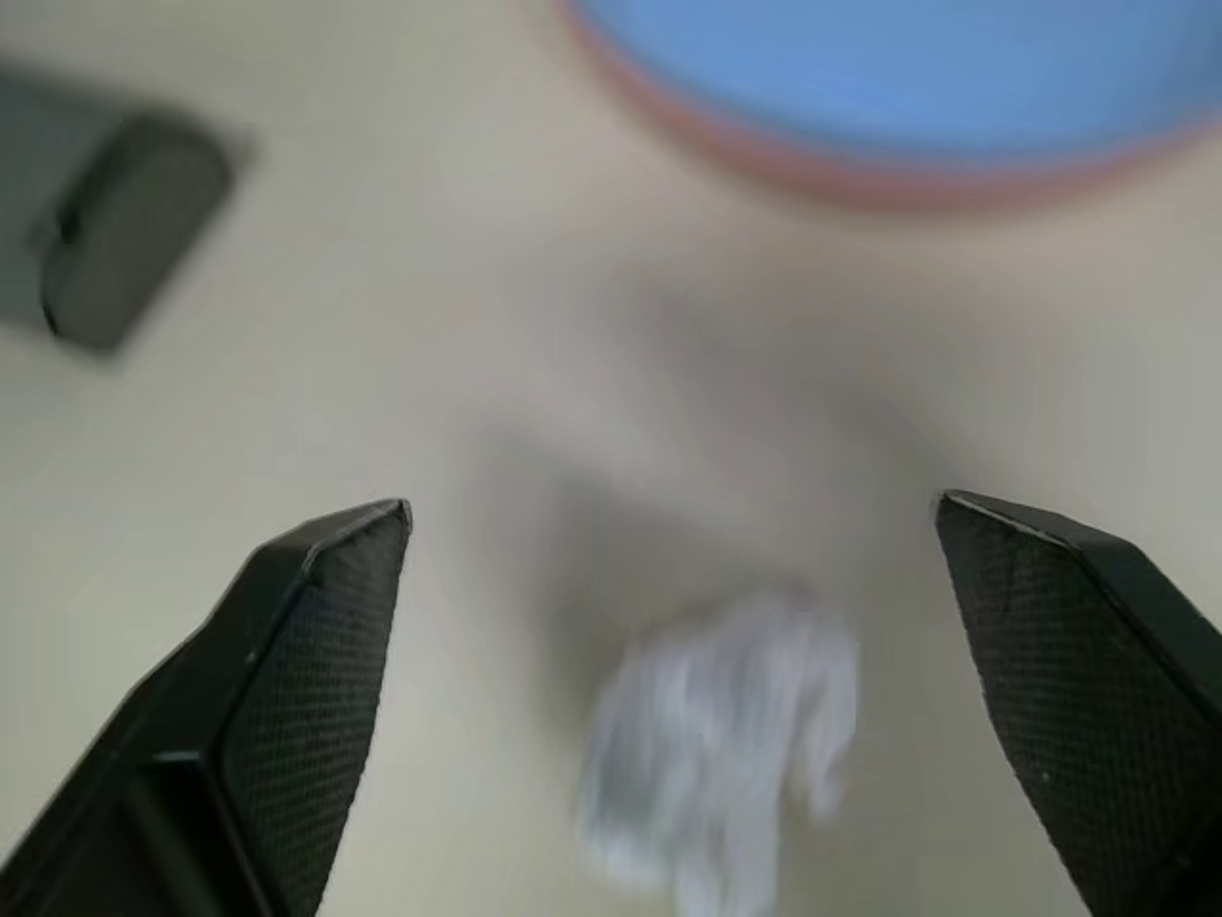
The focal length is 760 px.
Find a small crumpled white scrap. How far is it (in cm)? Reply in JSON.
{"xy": [724, 753], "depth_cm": 12.9}
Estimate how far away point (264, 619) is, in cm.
6.4
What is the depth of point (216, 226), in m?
0.196
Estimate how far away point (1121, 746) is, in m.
0.065
